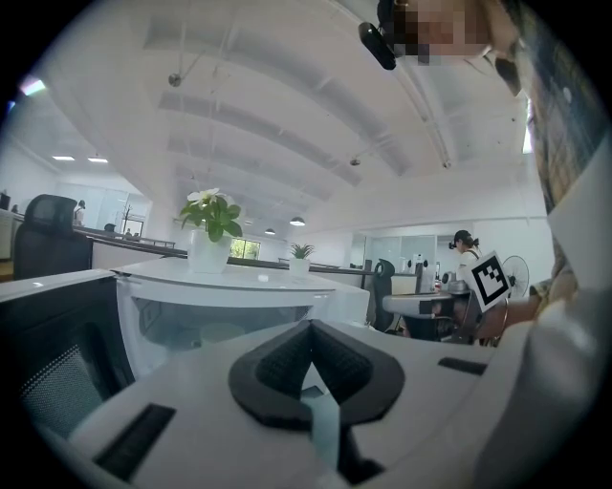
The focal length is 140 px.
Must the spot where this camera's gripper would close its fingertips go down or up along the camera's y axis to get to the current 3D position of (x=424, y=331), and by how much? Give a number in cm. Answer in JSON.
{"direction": "down", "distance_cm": 7.3}

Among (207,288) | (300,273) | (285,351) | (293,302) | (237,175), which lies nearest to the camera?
(285,351)

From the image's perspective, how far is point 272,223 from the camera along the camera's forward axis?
540.6 centimetres

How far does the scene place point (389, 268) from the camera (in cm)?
119.8

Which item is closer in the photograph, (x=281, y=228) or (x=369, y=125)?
(x=369, y=125)

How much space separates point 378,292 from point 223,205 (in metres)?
1.252

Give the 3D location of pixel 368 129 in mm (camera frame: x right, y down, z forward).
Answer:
(1095, -2098, 2069)

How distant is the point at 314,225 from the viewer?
489.2 centimetres

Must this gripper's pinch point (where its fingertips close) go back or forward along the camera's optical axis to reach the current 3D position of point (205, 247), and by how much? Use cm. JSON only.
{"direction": "forward", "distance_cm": 9.1}

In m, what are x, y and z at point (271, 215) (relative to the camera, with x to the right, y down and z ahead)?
(-1.393, -1.159, 5.345)

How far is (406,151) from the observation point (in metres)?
2.266

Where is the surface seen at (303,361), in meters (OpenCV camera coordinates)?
(-0.003, 0.082, 0.086)

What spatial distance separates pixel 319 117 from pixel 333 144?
26.42 inches

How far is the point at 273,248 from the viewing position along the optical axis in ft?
17.984

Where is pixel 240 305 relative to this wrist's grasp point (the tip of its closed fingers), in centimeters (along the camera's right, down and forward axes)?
(-10.3, 3.1, 7.5)

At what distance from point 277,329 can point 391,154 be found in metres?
3.539

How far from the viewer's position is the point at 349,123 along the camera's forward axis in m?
2.042

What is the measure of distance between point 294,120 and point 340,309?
3.223 m

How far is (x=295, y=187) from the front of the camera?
13.902 feet

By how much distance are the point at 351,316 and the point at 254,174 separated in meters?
4.267

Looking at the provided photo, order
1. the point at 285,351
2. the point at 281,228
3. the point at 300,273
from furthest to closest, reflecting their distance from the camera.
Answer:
the point at 281,228 → the point at 300,273 → the point at 285,351

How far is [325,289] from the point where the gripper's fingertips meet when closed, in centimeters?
15.4

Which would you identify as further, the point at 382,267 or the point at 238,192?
the point at 238,192

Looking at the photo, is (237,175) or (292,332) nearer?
(292,332)

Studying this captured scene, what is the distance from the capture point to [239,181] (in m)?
3.984

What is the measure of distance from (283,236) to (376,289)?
15.069 ft

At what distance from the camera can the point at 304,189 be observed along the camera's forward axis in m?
4.275
